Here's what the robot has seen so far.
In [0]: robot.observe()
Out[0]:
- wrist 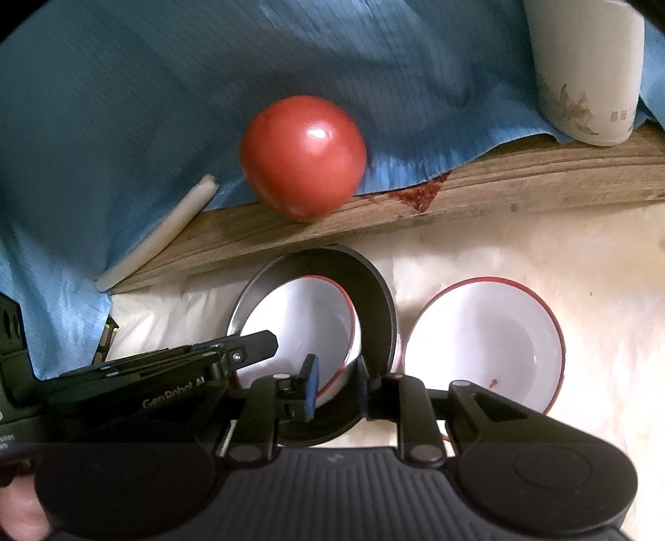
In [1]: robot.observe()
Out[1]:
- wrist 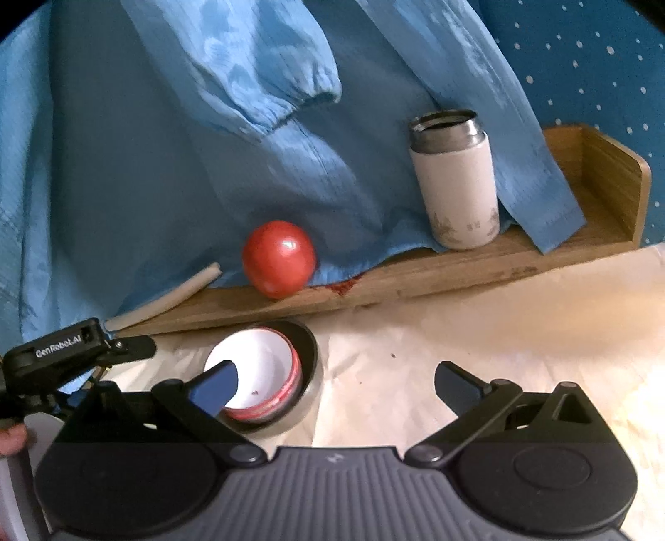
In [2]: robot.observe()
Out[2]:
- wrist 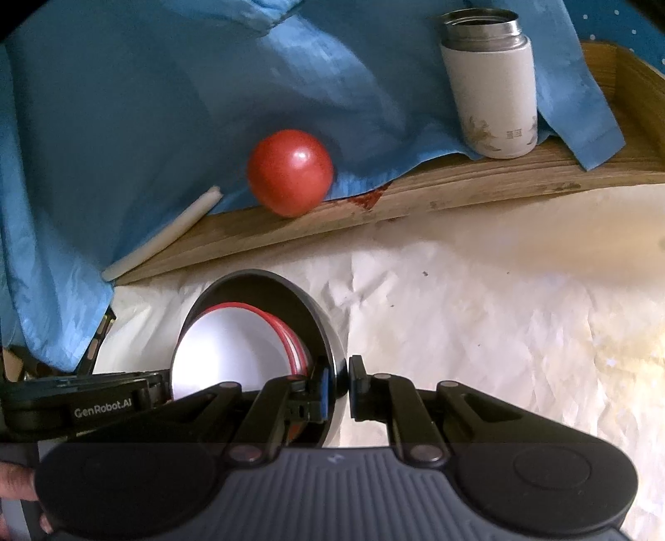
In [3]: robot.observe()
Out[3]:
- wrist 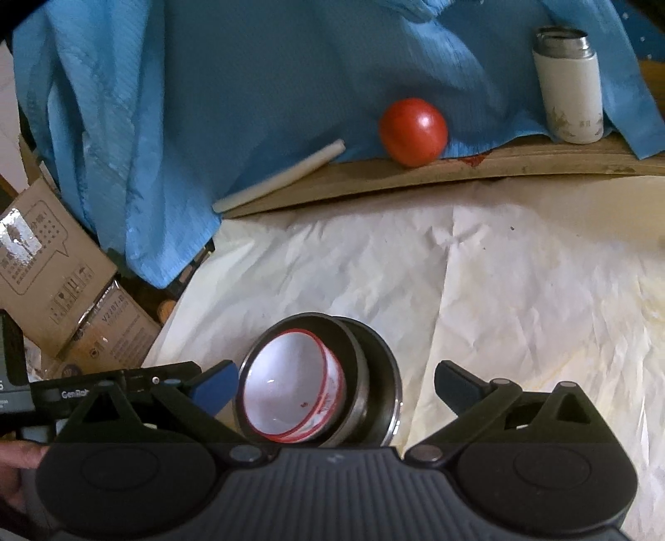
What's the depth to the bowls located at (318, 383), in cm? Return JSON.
{"answer_cm": 22.5}
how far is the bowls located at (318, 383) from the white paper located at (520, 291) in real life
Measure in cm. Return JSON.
{"answer_cm": 19.0}
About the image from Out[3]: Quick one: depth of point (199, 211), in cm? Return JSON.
{"answer_cm": 46.4}
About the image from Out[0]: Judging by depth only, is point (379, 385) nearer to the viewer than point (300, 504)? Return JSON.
{"answer": false}
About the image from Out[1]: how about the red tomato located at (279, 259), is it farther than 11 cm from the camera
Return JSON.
{"answer": true}
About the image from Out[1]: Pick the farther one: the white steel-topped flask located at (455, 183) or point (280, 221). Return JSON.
{"answer": "point (280, 221)"}
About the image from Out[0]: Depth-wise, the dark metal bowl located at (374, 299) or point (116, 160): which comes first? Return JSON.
{"answer": "dark metal bowl located at (374, 299)"}
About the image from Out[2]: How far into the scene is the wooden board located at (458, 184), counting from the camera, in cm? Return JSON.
{"answer_cm": 20.8}
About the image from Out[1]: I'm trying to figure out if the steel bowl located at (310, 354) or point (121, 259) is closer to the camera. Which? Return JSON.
{"answer": "steel bowl located at (310, 354)"}
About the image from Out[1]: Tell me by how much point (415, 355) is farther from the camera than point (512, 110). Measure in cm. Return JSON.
{"answer_cm": 7.8}
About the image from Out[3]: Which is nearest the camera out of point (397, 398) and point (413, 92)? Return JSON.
{"answer": "point (397, 398)"}
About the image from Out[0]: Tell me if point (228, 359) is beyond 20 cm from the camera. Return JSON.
{"answer": false}
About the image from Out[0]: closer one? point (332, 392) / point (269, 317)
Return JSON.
{"answer": "point (332, 392)"}
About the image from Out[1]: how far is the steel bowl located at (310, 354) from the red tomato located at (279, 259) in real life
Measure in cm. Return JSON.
{"answer_cm": 8.8}
